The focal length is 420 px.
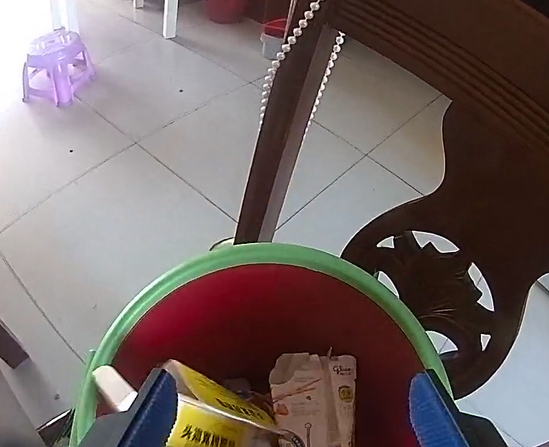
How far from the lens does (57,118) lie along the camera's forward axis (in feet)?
4.700

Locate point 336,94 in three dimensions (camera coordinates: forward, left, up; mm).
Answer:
(1765, -260, 561)

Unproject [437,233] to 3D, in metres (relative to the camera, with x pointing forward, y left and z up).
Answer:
(0.286, -0.116, -0.005)

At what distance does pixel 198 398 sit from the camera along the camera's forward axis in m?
0.247

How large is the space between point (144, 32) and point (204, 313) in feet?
6.605

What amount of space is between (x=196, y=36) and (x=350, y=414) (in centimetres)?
199.3

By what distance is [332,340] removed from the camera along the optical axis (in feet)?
1.102

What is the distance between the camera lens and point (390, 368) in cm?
29.7

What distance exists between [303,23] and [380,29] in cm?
5.4

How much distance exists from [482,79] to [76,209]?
1.202 meters

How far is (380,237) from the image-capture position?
1.069 ft

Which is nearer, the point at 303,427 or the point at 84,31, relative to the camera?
the point at 303,427

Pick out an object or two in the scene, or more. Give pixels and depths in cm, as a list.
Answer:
- yellow box (218, 415): 25.9 cm

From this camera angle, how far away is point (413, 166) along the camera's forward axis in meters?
1.561

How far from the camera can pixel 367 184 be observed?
143.9cm

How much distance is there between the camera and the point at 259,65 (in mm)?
1824

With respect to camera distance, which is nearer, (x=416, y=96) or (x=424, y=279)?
(x=424, y=279)

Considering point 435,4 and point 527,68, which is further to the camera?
point 435,4
